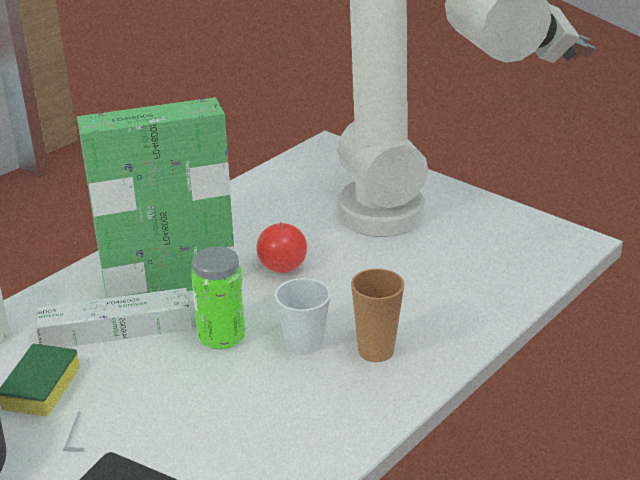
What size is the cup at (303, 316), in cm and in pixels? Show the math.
True size ≈ 9.7 cm
Edges: (303, 278), (303, 353)
Size in pixels = 353 − 278 = 75 px
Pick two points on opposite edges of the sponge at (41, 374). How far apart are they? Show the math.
True size ≈ 9.6 cm
Edges: (18, 411), (59, 347)
Size in pixels = √((59 − 18)² + (411 − 347)²) = 76 px
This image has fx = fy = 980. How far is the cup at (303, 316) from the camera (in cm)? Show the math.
Distance = focal length × true size ÷ size in pixels = 980 × 9.7 ÷ 75 = 126.7 cm
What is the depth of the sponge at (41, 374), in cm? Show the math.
Distance = focal length × true size ÷ size in pixels = 980 × 9.6 ÷ 76 = 123.8 cm
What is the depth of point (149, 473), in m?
1.084
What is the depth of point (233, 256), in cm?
123.6
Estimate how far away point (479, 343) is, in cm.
128.3
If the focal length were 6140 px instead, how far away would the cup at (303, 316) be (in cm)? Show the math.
Distance = focal length × true size ÷ size in pixels = 6140 × 9.7 ÷ 75 = 794.1 cm
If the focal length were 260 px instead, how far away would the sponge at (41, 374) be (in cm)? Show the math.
Distance = focal length × true size ÷ size in pixels = 260 × 9.6 ÷ 76 = 32.8 cm
